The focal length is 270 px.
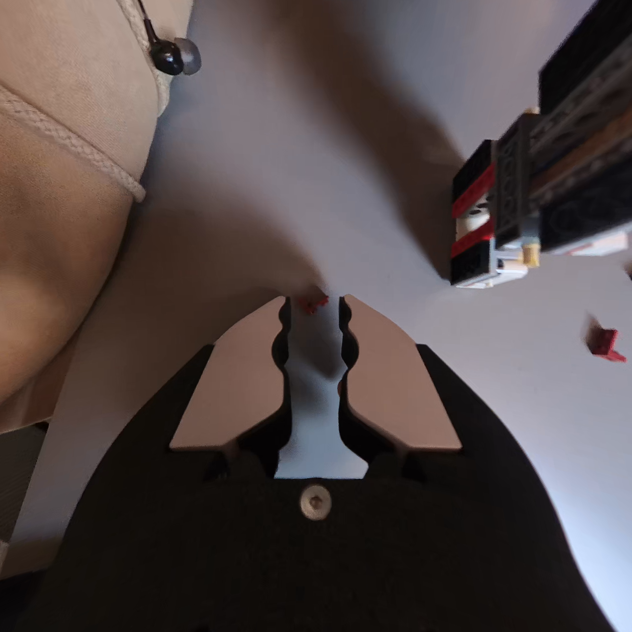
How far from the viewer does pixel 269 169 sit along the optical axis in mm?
164

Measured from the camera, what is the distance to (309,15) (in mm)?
169

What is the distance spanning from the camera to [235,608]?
0.125 feet

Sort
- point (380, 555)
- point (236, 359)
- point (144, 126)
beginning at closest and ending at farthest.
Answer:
point (380, 555) < point (236, 359) < point (144, 126)

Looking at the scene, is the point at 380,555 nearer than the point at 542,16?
Yes

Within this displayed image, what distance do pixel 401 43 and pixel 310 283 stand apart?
16.2 centimetres

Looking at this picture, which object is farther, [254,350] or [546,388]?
[546,388]

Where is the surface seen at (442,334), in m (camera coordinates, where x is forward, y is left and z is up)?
(0.156, -0.074, -0.011)

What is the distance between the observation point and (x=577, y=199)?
7.8 cm

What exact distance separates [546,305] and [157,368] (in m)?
0.233

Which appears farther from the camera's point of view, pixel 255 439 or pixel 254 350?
pixel 254 350

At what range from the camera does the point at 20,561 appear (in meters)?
0.154

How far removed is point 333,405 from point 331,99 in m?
0.188

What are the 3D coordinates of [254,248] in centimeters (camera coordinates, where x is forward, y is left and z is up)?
(16.2, 3.7, 4.2)

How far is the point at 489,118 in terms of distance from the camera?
162 millimetres

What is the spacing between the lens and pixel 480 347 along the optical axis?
0.155m

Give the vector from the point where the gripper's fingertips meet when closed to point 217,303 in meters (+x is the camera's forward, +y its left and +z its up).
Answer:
(0.017, 0.060, -0.001)

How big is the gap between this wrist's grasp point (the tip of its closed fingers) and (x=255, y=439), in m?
0.088

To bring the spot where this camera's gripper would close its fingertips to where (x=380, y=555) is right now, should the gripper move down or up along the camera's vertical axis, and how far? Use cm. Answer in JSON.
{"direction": "down", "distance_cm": 4.7}

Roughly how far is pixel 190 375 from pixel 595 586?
0.239 meters

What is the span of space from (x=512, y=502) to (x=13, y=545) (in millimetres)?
258

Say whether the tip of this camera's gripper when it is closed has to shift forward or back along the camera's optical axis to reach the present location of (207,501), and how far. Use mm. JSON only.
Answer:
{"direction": "back", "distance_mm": 95}

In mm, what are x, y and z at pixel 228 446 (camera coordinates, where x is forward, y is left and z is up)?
(63, 21, -31)

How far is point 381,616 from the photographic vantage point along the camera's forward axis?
1.48 inches

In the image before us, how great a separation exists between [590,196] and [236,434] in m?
0.115

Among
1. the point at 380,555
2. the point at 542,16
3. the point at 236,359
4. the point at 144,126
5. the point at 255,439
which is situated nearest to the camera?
the point at 380,555

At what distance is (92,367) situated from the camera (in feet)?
0.525
